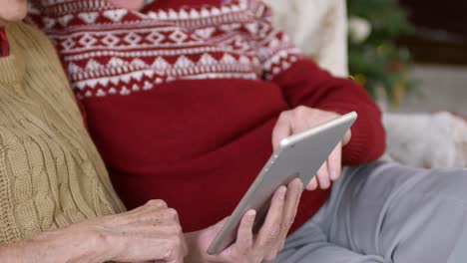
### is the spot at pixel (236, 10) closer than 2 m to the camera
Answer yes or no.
yes

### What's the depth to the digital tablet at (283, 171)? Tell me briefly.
Somewhere near 0.95 m.

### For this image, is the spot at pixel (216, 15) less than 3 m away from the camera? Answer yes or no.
yes

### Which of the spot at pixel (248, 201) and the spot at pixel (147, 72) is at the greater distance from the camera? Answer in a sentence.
The spot at pixel (147, 72) lies farther out.

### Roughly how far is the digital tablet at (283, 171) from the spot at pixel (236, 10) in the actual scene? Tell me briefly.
Best guess: 0.43 m.

